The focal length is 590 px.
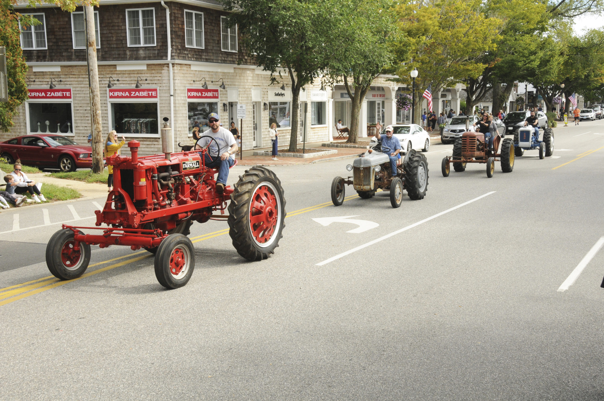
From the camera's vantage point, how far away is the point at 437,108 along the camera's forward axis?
62.9m

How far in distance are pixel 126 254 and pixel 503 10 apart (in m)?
47.3

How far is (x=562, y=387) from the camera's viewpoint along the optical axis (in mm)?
4648

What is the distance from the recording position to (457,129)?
1479 inches

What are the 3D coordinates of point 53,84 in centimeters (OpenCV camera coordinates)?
(-1274, -596, 3006)

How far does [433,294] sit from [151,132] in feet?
78.7

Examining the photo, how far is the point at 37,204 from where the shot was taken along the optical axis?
15219 millimetres

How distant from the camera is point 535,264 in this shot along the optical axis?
8.34 meters

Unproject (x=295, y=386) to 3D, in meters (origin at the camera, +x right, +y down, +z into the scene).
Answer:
(-0.05, 1.48, 4.67)

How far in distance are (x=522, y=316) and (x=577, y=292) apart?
1.31 meters

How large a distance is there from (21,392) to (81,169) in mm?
20768

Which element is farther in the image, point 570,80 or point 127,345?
point 570,80

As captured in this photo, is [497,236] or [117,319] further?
[497,236]

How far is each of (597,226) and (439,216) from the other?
9.73 feet

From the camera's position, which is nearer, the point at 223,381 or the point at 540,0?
the point at 223,381

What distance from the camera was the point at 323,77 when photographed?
30344 mm

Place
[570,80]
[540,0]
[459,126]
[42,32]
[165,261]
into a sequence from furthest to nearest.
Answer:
[570,80] > [540,0] > [459,126] > [42,32] > [165,261]

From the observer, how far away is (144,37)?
28.1m

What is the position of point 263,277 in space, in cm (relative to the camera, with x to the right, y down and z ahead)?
(-51, 102, 780)

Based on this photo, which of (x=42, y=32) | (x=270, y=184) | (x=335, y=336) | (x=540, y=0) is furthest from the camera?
(x=540, y=0)

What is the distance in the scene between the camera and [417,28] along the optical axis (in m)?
37.3

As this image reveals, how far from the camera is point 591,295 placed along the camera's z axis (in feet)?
22.7

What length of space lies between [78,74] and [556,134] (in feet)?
115
